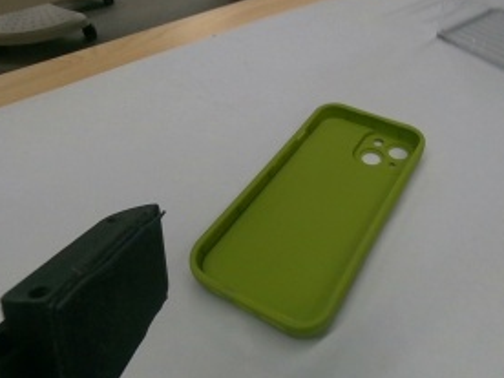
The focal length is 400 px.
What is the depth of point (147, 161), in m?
0.254
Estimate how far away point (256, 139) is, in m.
0.267
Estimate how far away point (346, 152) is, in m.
0.255
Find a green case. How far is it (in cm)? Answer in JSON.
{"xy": [280, 254], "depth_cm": 20.5}
